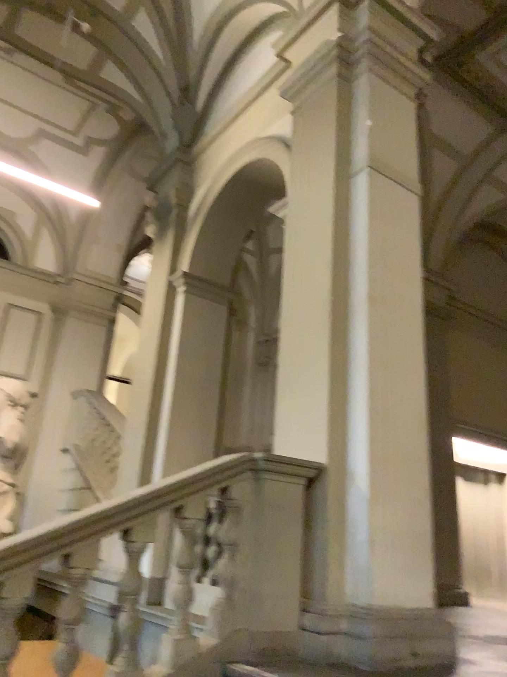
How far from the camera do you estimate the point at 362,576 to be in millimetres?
3137

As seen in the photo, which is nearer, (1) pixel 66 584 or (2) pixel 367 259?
(1) pixel 66 584

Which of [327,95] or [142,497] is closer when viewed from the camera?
[142,497]

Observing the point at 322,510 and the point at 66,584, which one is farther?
the point at 322,510

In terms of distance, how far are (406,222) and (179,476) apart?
97.1 inches

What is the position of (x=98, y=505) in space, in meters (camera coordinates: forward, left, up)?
(2.63, 0.73, -0.78)

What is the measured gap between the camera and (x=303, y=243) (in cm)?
412

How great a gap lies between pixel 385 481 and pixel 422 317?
1.20 meters

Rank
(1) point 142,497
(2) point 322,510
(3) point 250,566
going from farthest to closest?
1. (2) point 322,510
2. (3) point 250,566
3. (1) point 142,497

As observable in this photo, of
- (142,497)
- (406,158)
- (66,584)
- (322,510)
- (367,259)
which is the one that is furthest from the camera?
(406,158)

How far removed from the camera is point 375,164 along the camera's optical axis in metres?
4.16

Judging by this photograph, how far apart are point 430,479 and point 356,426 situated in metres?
0.68

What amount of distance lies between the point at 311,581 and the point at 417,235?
2.49 m

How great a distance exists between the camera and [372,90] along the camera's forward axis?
434cm

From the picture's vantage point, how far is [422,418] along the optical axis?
12.1 ft

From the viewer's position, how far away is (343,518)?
328 centimetres

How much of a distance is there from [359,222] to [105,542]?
2.56 meters

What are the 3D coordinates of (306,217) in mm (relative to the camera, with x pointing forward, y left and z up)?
(4191, -384, 888)

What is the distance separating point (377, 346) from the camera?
3.66 meters

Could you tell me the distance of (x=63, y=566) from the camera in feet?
8.42

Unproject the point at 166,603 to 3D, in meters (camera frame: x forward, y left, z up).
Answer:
(2.78, 0.43, -1.31)

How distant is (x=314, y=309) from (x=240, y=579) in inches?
68.6

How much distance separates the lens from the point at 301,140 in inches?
177
